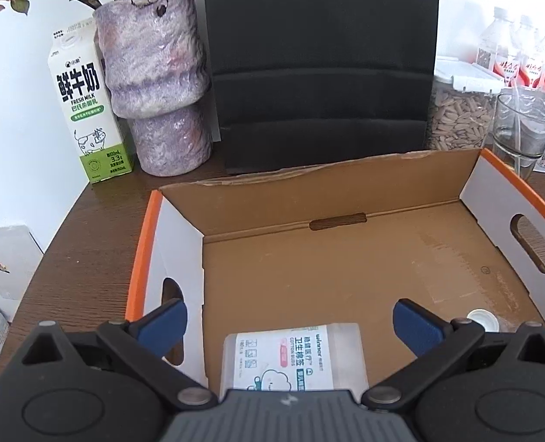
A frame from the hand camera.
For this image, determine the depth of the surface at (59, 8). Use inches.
13.3

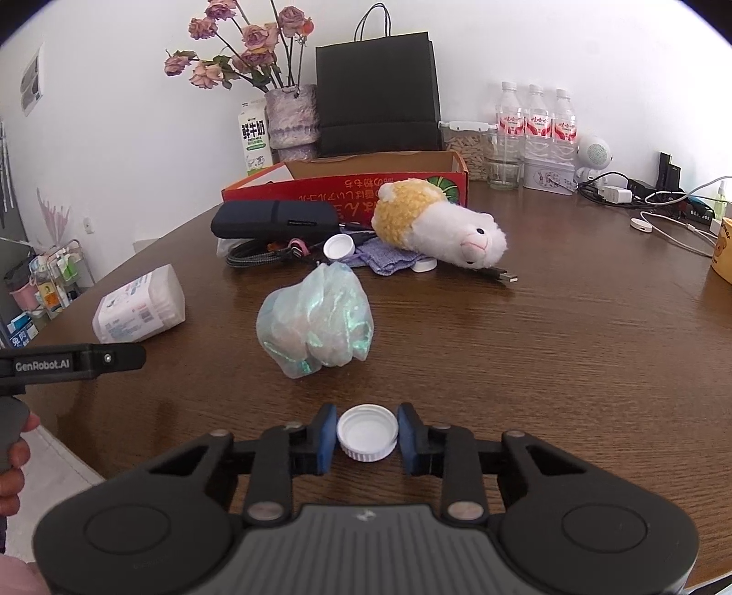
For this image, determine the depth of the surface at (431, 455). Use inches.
3.7

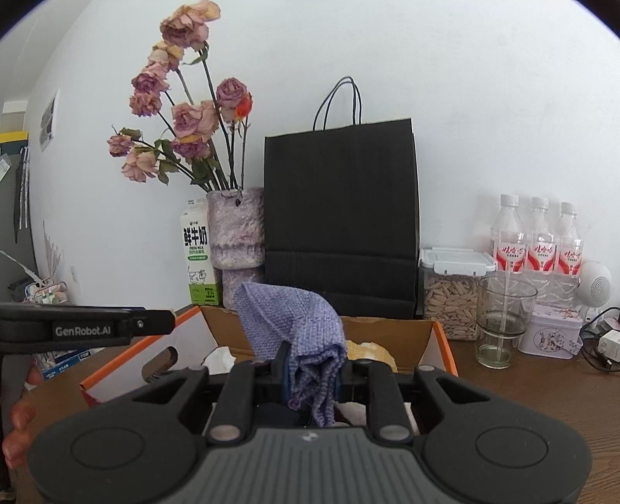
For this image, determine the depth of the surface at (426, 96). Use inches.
16.0

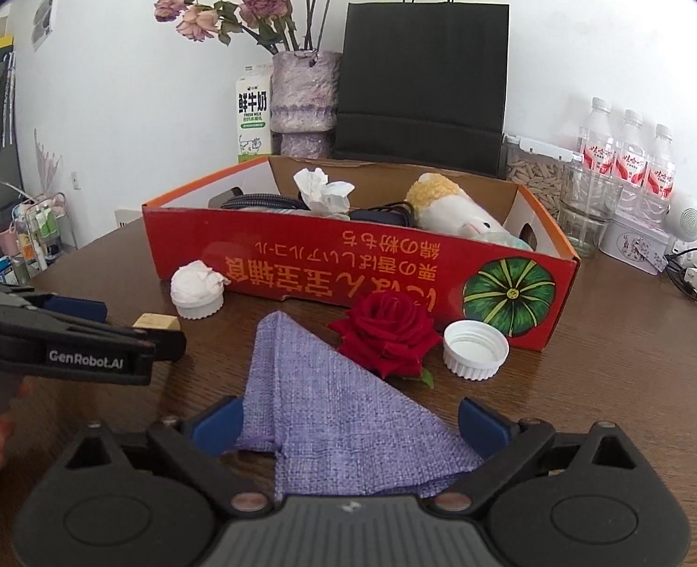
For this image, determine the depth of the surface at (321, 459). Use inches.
5.0

